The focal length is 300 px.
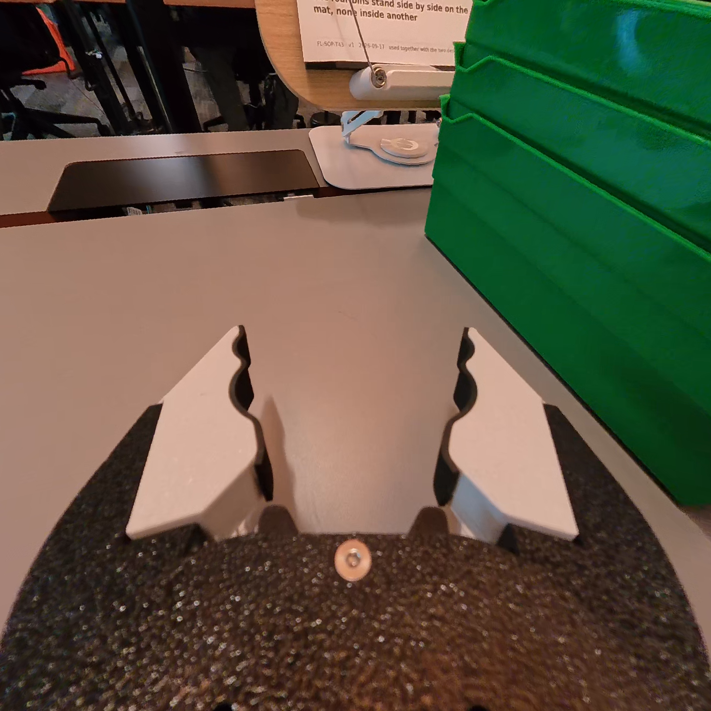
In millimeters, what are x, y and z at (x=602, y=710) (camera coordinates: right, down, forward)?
(30, 44, 37)

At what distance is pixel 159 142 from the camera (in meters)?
0.364

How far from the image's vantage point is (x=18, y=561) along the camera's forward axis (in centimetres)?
13.1

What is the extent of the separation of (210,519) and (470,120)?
0.818 ft

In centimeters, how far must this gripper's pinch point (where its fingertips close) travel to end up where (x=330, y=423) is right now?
6.2

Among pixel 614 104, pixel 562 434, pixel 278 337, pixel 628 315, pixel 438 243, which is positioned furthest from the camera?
pixel 438 243

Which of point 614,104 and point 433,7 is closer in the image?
point 614,104

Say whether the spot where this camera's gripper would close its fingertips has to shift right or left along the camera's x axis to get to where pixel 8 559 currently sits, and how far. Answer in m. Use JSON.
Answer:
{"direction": "left", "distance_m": 0.153}

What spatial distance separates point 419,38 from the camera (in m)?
0.219

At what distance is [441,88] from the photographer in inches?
9.03

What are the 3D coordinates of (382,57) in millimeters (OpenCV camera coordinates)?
(20, -216, 216)

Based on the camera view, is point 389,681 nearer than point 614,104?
Yes

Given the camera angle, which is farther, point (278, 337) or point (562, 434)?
point (278, 337)

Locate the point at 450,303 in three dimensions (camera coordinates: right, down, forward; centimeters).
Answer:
(7.6, -4.2, 24.0)

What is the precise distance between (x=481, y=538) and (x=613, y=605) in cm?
2.3

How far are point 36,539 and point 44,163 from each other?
38.6 cm

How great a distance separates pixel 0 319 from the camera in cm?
20.2

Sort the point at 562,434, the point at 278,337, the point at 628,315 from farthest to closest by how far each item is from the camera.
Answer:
the point at 278,337 > the point at 628,315 > the point at 562,434

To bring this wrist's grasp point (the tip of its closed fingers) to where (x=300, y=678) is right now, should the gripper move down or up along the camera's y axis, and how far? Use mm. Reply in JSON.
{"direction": "down", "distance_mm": 56}

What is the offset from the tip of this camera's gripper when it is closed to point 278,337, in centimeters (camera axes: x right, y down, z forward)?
(-5.4, 0.1, 5.8)

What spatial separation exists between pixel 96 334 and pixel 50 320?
36 millimetres

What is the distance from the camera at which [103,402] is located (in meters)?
0.174

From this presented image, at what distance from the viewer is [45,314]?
20.7 centimetres

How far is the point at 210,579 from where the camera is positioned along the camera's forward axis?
48mm

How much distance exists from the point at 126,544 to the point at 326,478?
112 mm

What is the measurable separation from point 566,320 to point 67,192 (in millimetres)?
445

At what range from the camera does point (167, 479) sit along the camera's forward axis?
0.067 meters
